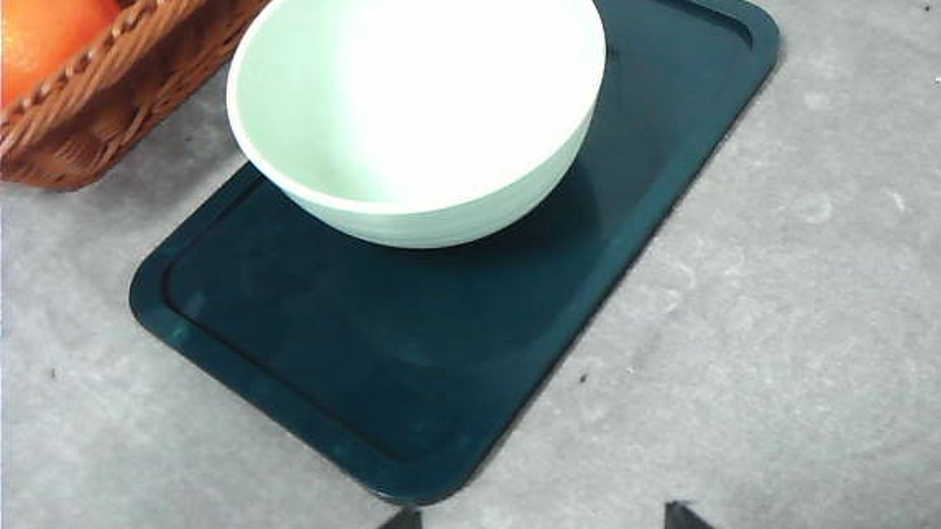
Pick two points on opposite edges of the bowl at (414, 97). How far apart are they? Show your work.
Actual span ≈ 12.6 cm
Opposite edges: (227, 103), (593, 103)
Span in the image = 593 - 227 = 366 px
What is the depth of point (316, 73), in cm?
29.5
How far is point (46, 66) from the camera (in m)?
0.28
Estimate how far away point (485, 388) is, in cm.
26.7
